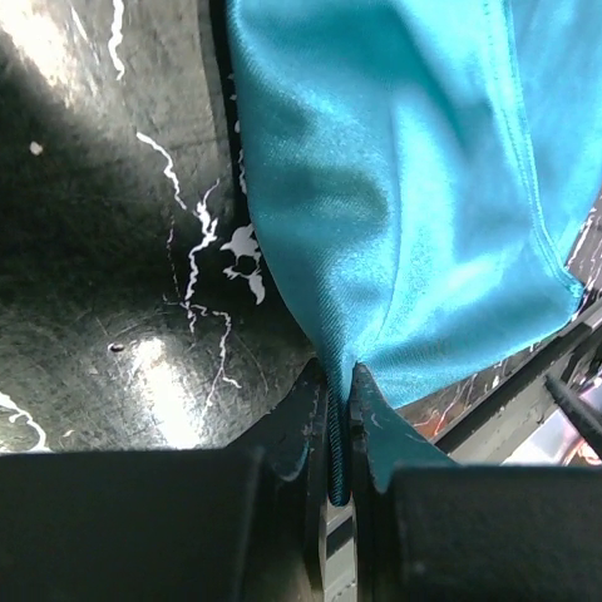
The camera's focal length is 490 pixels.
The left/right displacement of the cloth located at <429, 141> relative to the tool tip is 2.6 cm to the right.
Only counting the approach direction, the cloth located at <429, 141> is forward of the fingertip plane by 5.3 cm.
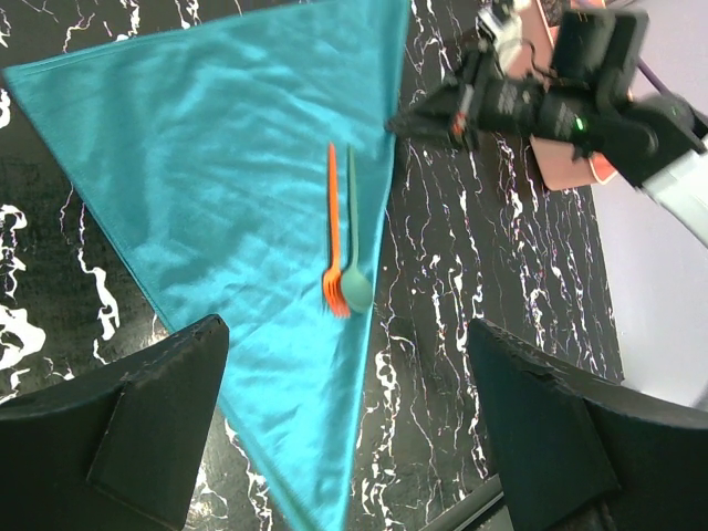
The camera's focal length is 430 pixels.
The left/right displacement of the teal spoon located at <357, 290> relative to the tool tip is 0.3 cm to the right.
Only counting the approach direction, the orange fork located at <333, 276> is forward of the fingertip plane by 19.1 cm.
